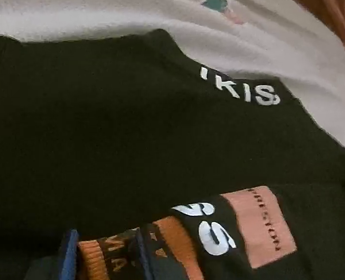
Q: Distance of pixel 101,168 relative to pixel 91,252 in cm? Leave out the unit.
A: 4.2
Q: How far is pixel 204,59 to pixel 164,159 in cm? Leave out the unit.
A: 12.9
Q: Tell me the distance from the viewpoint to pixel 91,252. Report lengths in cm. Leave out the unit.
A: 10.5
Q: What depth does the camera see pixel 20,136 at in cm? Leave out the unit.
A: 12.3
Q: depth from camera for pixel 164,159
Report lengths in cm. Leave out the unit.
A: 15.8
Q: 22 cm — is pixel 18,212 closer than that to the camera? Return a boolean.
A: true
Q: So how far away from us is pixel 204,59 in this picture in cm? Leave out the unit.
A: 25.3
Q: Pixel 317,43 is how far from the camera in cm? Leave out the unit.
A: 46.7
